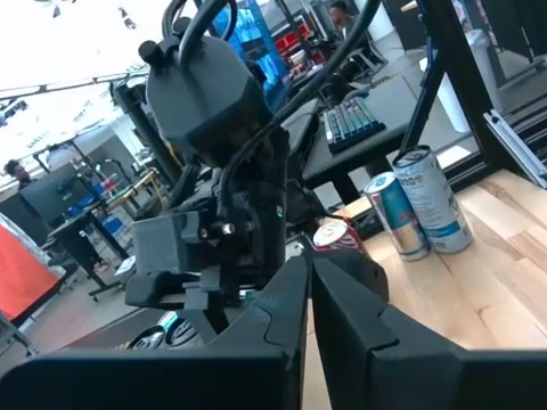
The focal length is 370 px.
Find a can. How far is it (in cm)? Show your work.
Position in the image: (384, 193)
Edges: (377, 177), (417, 259)
Apparent size = sqrt((417 - 377)**2 + (259 - 177)**2) = 91 px
Actual size ~ 14.0 cm
Distance = focal length * actual size / apparent size = 370 * 14.0 / 91 = 56.9 cm
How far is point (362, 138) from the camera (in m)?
0.980
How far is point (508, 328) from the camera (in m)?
0.391
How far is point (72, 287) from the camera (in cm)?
524.6
